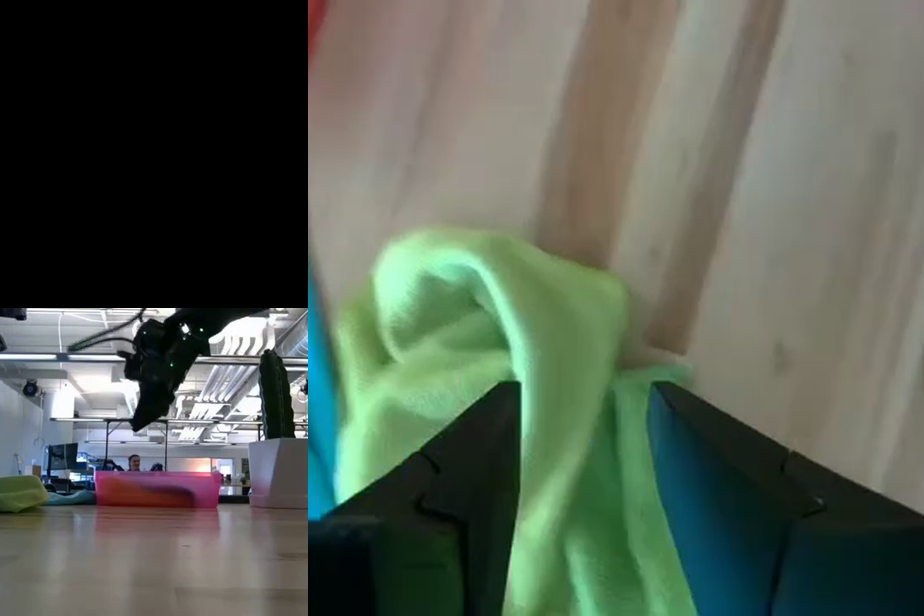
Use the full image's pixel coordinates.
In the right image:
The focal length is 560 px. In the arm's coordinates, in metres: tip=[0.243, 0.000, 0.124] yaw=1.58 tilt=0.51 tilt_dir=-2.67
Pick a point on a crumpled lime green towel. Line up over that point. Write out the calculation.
Crumpled lime green towel: at (489, 344)
Going straight down, the gripper lands at: (643, 386)
Offset right in the picture ≈ -0.063 m
Offset up in the picture ≈ 0.019 m
Picture right, in the arm's axes = (cos(yaw), sin(yaw)) = (cos(1.58), sin(1.58)) = (-0.009, 1.000)
Picture up, in the arm's axes = (-sin(yaw), cos(yaw)) = (-1.000, -0.009)
Move = offset right × picture right + offset up × picture up = -0.063 × (-0.009, 1.000) + 0.019 × (-1.000, -0.009) = (-0.018, -0.063) m
New position = tip + move = (0.243, 0.000) + (-0.018, -0.063) = (0.225, -0.063) m
Distance to move = √((-0.018)² + (-0.063)²) = 0.066 m
Lined up already (within 0.02 m)? 0.066 ≥ 0.02, so no
